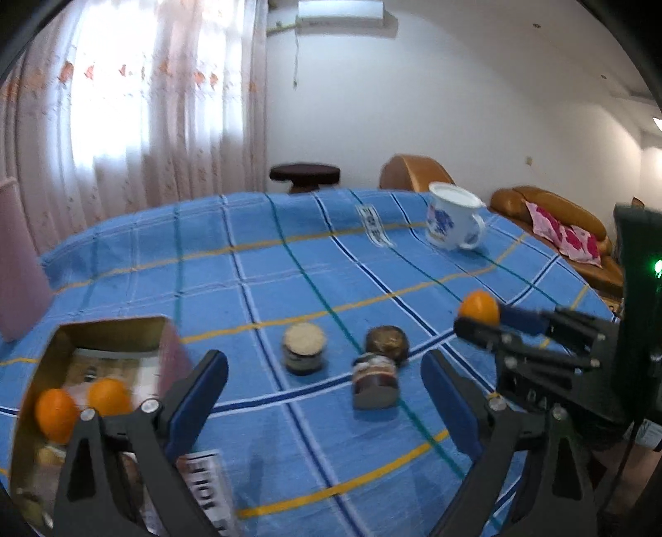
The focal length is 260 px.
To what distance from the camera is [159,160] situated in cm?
99.9

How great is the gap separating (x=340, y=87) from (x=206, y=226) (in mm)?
2340

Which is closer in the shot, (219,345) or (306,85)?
(219,345)

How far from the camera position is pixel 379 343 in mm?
198

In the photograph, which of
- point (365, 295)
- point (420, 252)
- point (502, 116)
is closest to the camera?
point (365, 295)

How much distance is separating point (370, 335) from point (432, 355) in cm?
10.9

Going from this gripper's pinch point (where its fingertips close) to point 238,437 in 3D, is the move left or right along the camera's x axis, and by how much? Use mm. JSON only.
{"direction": "left", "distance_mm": 57}

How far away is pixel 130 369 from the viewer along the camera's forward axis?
0.17 meters

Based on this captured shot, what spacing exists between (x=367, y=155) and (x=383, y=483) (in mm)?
2517

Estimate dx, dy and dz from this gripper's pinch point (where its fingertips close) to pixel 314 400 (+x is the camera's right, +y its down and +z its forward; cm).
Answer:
(-0.7, 5.2, 4.1)

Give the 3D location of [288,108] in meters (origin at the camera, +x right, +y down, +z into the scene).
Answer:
(-0.341, -1.684, 2.013)

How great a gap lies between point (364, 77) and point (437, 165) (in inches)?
52.26

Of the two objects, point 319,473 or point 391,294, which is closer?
point 319,473

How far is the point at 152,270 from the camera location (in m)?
0.29

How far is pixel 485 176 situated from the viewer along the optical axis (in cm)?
207.3

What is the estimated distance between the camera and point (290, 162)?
2302mm

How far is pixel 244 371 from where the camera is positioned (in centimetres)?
18.8

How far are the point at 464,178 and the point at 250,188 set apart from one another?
6.908 feet

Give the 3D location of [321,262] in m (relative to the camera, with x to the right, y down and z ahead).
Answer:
(-0.003, -0.026, 0.332)

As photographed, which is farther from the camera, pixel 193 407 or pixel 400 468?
pixel 400 468

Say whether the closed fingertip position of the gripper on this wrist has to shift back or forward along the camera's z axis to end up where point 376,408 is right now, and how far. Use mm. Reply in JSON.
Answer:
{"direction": "forward", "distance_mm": 34}

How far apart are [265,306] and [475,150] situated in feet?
8.85

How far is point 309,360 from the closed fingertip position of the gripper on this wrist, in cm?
5.7

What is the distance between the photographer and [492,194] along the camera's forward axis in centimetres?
212.0

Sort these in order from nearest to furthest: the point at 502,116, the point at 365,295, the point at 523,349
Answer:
1. the point at 523,349
2. the point at 365,295
3. the point at 502,116

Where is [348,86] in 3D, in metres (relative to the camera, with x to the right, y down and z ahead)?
(0.232, -1.843, 1.836)

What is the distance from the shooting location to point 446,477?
0.377ft
